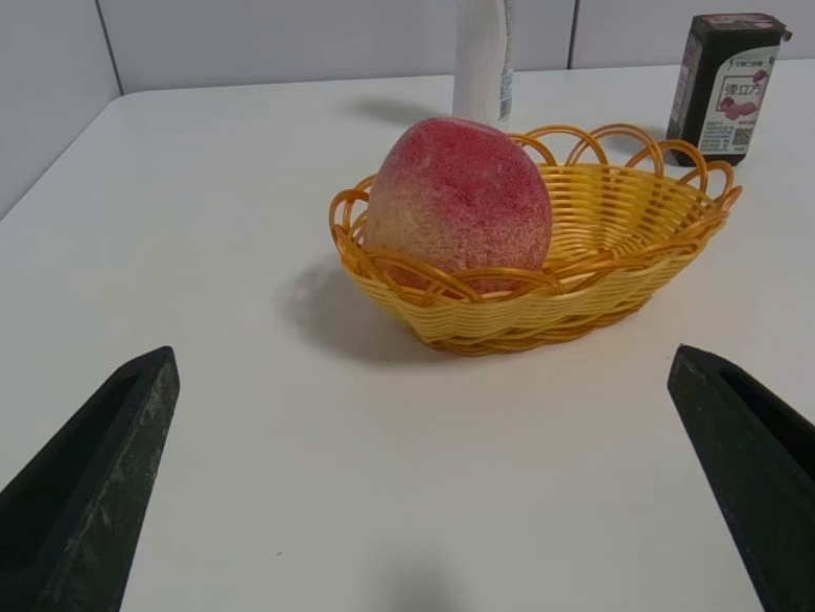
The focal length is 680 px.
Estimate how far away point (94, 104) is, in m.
0.560
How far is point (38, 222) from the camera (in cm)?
42.2
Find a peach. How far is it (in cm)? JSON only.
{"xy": [460, 202], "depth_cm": 24.8}
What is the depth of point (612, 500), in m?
0.229
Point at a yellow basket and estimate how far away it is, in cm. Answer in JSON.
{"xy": [636, 218], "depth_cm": 32.7}
